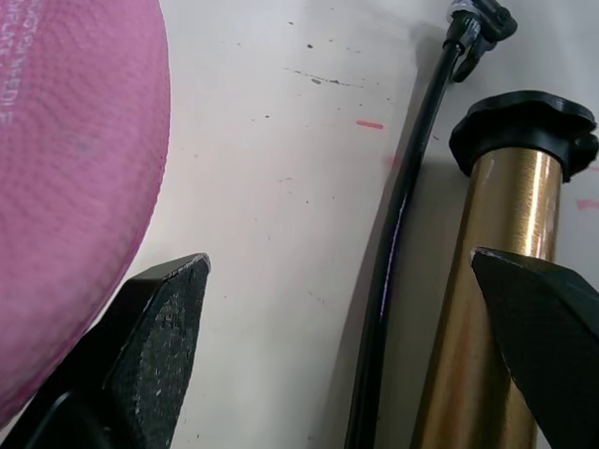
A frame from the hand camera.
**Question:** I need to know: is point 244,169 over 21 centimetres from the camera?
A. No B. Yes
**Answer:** A

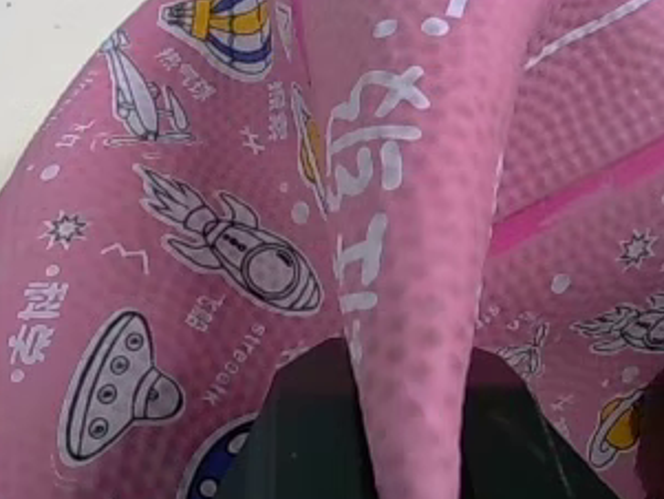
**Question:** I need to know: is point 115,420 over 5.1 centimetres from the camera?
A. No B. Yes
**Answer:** B

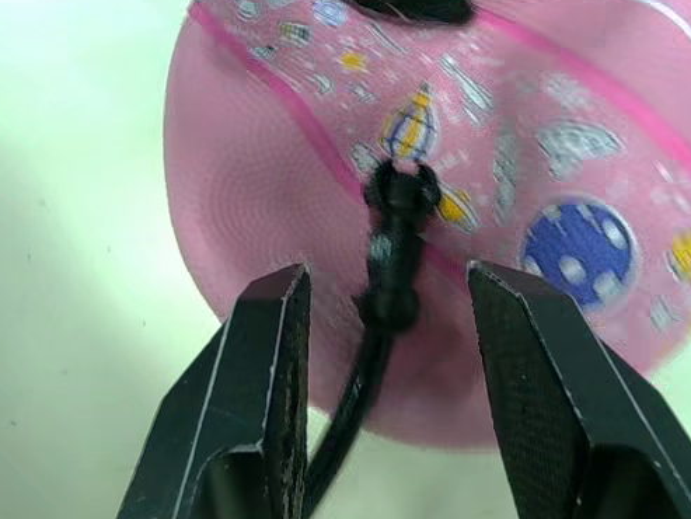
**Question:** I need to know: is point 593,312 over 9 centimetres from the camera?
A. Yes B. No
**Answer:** A

